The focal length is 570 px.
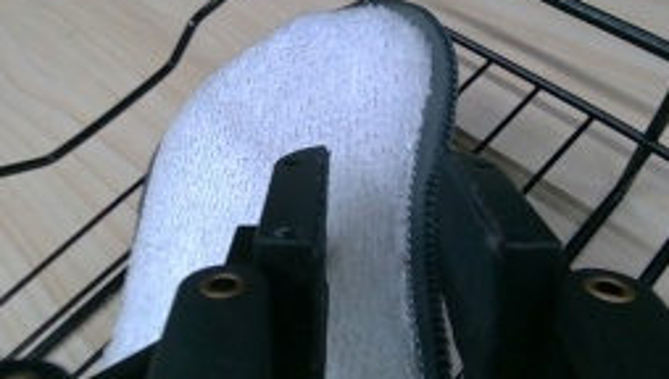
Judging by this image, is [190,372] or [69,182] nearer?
[190,372]

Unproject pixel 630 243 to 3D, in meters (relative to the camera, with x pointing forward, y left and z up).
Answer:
(0.175, -0.090, -0.016)

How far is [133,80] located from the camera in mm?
244

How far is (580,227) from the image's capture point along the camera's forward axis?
0.591ft

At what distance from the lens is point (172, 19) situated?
10.23 inches

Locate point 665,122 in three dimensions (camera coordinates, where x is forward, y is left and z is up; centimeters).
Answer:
(15.1, -8.7, 1.8)

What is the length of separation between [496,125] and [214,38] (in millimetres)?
127

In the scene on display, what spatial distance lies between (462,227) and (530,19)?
0.170m

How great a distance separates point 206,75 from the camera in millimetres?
238

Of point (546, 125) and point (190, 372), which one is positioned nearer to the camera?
point (190, 372)

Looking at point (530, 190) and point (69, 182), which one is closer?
point (530, 190)

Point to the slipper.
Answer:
[322,85]

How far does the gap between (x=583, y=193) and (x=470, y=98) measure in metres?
0.052

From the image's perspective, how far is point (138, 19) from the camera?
0.264 meters

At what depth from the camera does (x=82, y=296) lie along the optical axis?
196 millimetres

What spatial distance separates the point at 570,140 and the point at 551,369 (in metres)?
0.124

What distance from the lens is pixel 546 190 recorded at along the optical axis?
188 millimetres

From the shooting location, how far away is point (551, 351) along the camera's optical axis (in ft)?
0.235
